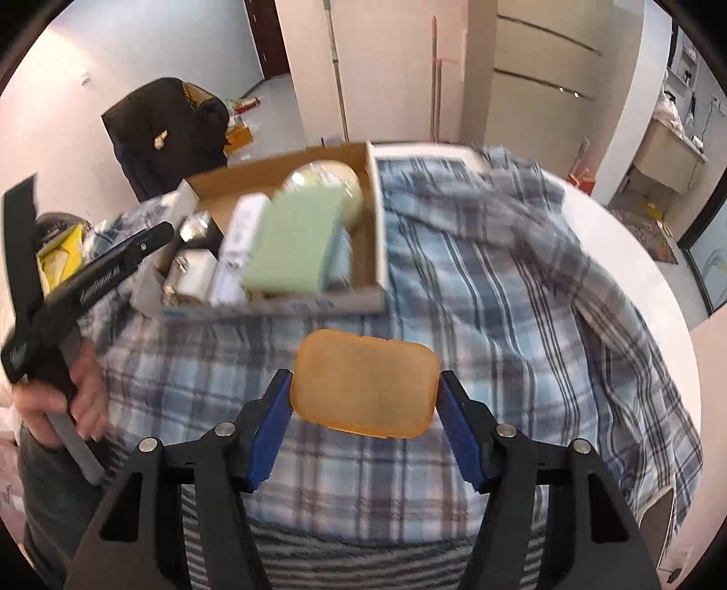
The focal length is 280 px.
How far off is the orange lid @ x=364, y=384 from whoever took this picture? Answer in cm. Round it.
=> 11 cm
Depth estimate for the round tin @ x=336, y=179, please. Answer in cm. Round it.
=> 23 cm
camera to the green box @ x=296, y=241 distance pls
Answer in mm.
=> 201 mm
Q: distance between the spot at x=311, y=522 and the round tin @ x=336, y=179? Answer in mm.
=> 276 mm
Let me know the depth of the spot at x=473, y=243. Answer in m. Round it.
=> 0.25 m
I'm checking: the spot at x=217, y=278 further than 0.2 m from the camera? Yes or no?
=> yes
